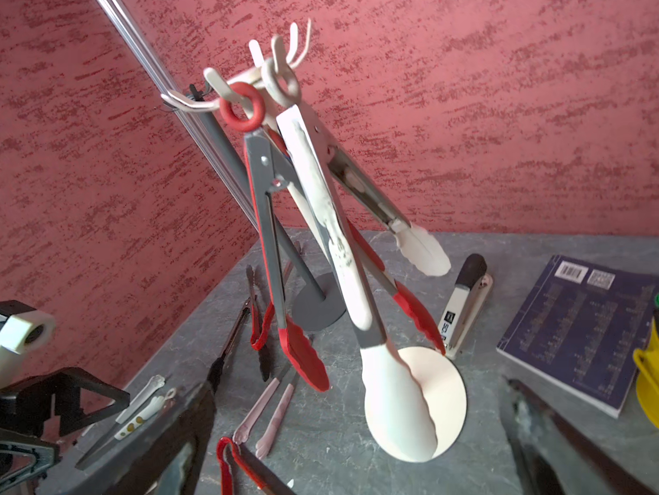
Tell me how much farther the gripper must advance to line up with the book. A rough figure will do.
225mm

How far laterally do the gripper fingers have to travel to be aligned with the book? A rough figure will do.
286mm right

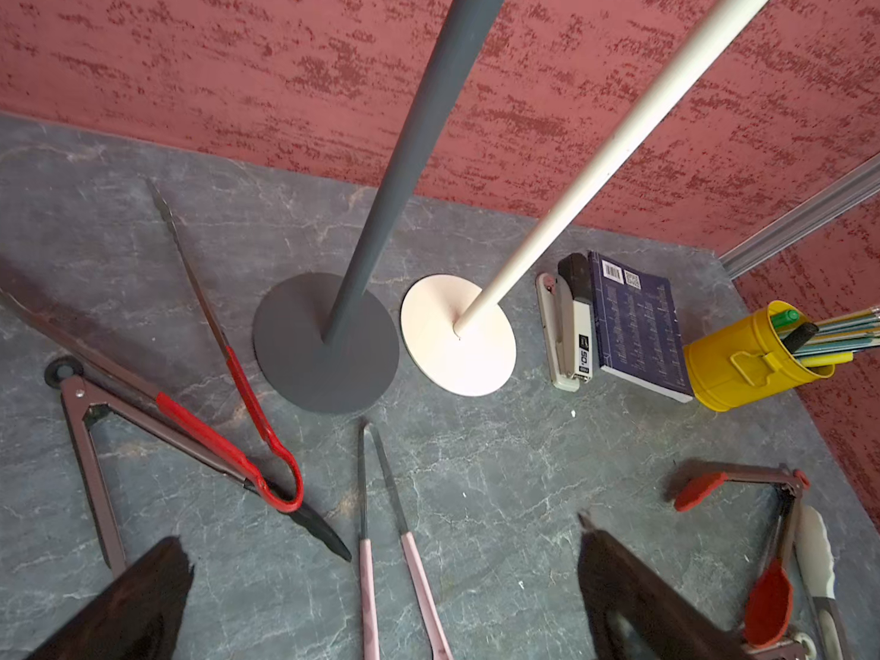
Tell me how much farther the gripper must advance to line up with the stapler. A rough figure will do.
380mm

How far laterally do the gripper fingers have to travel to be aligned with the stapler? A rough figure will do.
215mm right

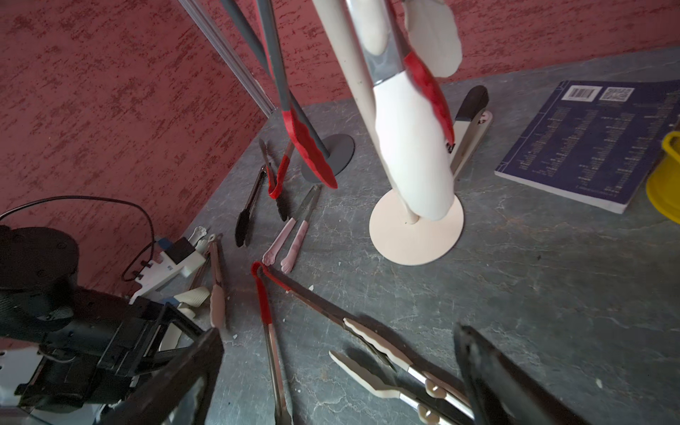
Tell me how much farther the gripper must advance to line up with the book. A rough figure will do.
236mm

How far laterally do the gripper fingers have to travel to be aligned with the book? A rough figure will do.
312mm right

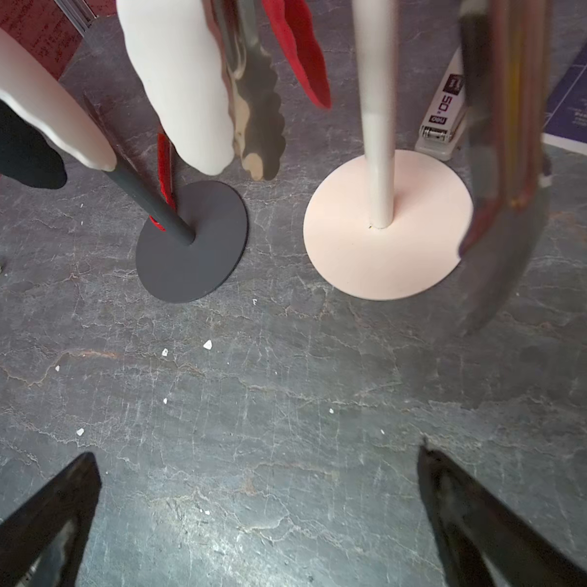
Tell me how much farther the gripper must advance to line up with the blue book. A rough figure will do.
220mm

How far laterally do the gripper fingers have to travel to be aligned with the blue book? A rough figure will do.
252mm right

